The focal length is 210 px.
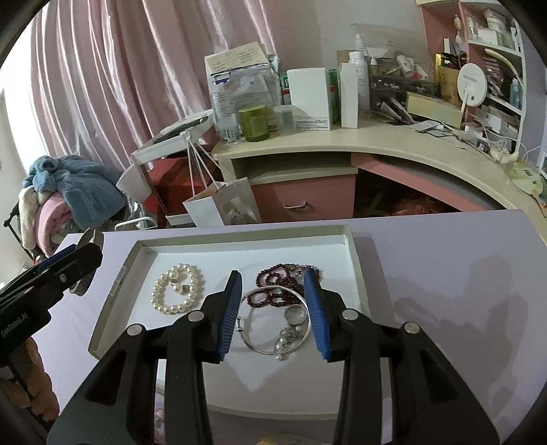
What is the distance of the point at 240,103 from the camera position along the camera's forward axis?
0.530m

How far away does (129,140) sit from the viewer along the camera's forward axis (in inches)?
32.32

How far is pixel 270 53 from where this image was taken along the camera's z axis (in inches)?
23.66

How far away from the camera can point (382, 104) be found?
569mm

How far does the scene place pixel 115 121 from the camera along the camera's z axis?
72.9 centimetres

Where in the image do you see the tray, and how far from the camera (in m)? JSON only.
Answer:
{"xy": [113, 298], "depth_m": 0.207}

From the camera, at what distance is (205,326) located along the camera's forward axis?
7.2cm

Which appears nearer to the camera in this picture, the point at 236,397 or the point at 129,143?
the point at 236,397

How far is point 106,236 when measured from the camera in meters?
0.357

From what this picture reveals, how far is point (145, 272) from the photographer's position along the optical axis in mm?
260

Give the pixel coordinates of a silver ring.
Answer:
(296, 314)

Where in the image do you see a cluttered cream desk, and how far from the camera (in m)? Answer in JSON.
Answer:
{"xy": [342, 137], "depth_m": 0.516}

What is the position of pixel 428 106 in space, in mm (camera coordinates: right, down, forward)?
(529, -394, 491)

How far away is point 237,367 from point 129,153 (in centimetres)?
111.2

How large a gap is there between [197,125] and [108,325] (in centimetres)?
51.8

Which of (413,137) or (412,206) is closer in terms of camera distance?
(413,137)

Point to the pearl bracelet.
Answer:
(178,289)

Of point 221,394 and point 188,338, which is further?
point 221,394

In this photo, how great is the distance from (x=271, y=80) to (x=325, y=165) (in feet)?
0.987

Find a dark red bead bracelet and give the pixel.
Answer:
(277, 274)

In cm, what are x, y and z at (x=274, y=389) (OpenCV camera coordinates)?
(0.1, 14.1, 13.7)

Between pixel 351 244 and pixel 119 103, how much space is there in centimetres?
108.0

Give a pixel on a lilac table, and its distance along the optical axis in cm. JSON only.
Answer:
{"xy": [444, 274], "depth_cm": 17.6}
